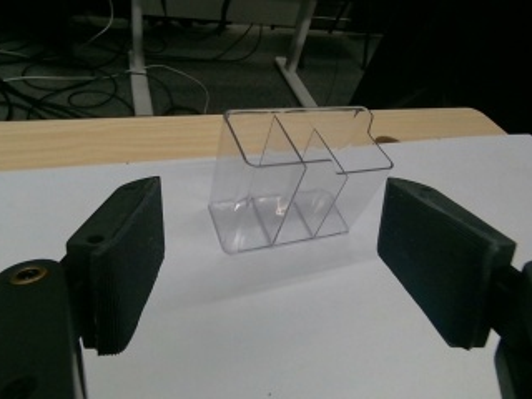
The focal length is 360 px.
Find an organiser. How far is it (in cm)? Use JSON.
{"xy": [305, 165], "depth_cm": 25.0}
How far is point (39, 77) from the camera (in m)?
1.521
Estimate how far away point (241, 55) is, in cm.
197.3
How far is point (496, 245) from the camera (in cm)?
7.2
